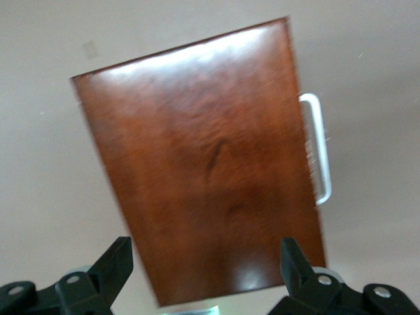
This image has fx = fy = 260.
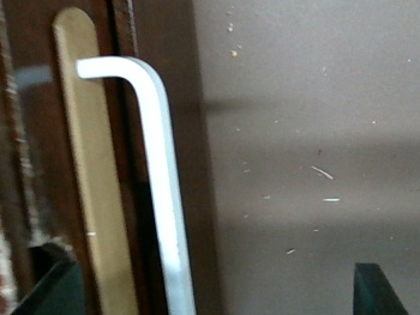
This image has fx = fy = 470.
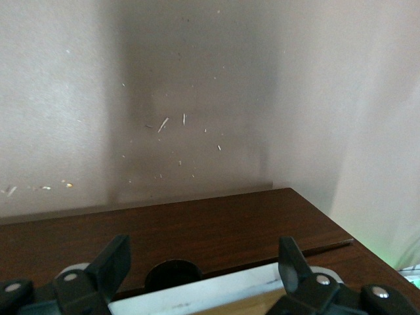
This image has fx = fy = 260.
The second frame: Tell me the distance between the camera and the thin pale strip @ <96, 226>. 17.9 cm
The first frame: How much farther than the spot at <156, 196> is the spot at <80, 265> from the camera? 28.5 cm
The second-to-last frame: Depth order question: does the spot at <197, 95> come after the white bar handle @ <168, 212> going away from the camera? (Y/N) Y
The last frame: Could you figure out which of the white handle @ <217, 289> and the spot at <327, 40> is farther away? the spot at <327, 40>
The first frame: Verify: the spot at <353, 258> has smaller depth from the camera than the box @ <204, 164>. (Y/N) N
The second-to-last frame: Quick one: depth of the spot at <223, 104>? 33.0 cm
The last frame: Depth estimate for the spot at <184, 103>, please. 24.4 cm
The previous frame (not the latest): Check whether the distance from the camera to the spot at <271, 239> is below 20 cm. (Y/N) N
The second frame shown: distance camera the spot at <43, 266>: 15.9 cm
